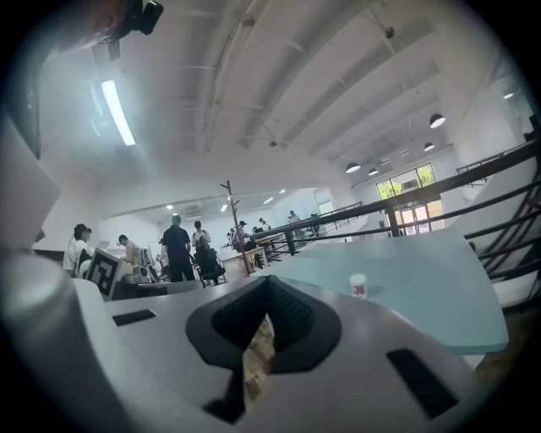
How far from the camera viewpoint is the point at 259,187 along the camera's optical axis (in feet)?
12.81

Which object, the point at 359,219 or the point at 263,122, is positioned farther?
the point at 359,219

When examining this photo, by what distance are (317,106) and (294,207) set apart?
4.01 metres

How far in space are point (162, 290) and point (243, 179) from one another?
148.80 inches

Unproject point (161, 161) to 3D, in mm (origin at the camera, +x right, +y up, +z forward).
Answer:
(-2889, 1365, 2610)

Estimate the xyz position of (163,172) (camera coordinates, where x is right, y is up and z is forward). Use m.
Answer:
(-2.781, 1.081, 2.652)

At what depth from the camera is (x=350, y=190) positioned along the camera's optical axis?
569.9 centimetres

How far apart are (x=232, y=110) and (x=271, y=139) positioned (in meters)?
1.18

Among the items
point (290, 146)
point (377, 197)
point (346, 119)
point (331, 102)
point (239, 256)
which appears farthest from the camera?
point (377, 197)

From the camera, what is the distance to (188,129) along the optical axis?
2408mm

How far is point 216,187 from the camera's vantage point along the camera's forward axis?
331.6cm

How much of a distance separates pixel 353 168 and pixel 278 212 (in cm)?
344.2

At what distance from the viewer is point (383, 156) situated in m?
4.42

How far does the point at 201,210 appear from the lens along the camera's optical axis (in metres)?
5.42

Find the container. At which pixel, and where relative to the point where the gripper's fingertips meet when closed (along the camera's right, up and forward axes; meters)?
(357,286), offset (0.295, -0.187, 0.232)

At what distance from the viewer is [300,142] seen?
434.2cm

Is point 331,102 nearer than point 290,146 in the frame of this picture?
Yes

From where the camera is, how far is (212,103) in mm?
1785

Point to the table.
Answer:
[423, 278]
